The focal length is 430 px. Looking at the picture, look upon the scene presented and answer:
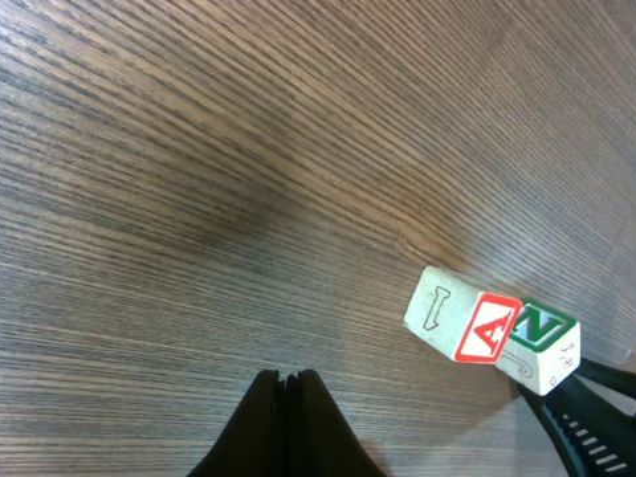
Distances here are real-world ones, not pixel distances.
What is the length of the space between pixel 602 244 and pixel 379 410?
16.8cm

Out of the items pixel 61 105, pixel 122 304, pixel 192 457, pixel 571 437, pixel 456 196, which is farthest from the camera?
pixel 571 437

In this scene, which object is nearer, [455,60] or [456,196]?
[455,60]

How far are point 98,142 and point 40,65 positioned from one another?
2.2cm

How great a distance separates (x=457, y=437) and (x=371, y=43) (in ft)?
0.698

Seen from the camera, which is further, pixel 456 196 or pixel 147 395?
pixel 456 196

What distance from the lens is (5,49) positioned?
0.313ft

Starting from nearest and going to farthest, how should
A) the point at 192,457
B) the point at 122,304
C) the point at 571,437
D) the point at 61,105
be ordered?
the point at 61,105
the point at 122,304
the point at 192,457
the point at 571,437

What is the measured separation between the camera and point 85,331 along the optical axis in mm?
124

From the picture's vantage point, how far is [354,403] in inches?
7.58

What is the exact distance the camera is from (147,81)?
11.3cm

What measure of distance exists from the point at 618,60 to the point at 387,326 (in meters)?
0.170

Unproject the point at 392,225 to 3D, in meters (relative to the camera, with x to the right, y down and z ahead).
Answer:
(0.029, -0.005, 0.172)

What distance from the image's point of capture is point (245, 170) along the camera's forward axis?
13.4 centimetres

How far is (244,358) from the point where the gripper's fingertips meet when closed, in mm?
65

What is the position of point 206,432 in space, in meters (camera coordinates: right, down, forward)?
(-0.042, 0.072, 0.157)

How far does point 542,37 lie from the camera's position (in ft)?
0.600

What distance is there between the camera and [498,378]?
24.7cm

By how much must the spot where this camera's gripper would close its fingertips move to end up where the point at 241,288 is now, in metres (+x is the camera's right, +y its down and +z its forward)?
(-0.020, -0.017, 0.051)

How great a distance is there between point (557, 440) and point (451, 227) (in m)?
0.145

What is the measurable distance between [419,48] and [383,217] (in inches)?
2.44

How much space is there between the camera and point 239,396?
16.0cm

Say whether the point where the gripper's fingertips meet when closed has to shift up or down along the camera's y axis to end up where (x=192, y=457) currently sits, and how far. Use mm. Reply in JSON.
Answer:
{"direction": "down", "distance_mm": 48}

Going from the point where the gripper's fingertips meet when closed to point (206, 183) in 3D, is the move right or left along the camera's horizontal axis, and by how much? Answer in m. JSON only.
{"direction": "left", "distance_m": 0.028}

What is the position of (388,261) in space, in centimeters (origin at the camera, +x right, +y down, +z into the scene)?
(2.9, 0.9, 17.7)

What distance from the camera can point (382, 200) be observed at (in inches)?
6.52

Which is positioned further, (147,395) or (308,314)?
(308,314)
